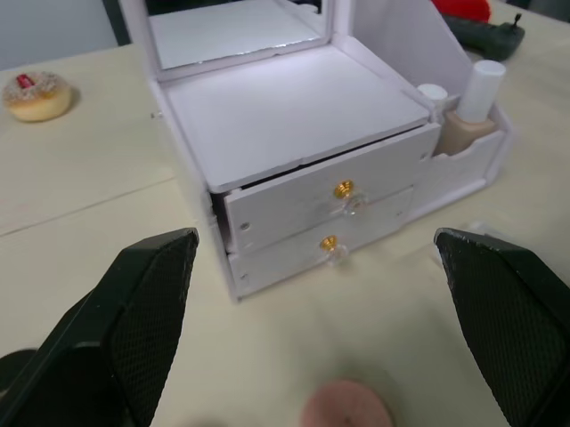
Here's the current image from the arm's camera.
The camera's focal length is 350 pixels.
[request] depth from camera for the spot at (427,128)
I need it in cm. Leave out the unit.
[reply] 23.1
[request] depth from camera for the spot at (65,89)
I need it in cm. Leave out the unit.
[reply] 47.1
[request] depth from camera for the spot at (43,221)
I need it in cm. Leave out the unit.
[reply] 33.4
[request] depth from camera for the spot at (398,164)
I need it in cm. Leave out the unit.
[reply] 24.0
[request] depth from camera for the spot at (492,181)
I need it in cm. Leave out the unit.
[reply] 33.9
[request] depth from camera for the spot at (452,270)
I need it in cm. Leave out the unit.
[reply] 9.3
